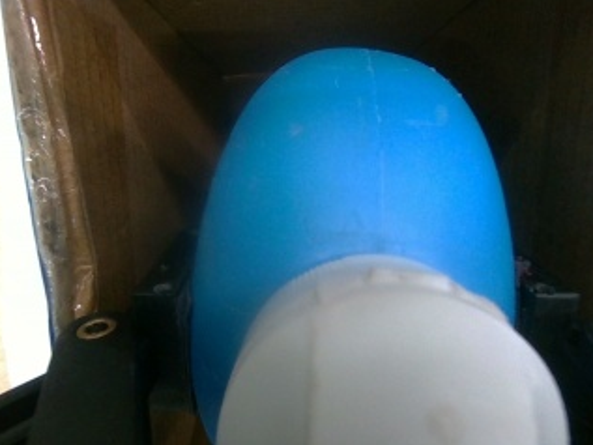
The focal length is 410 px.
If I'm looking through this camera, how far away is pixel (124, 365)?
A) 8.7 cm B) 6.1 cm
B
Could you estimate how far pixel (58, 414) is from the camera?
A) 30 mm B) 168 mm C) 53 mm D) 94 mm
C
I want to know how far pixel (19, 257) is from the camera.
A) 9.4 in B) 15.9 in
A
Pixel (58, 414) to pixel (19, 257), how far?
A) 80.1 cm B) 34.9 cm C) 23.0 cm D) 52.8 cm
C
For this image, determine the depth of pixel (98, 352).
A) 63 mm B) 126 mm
A
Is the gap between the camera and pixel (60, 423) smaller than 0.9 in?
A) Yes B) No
B
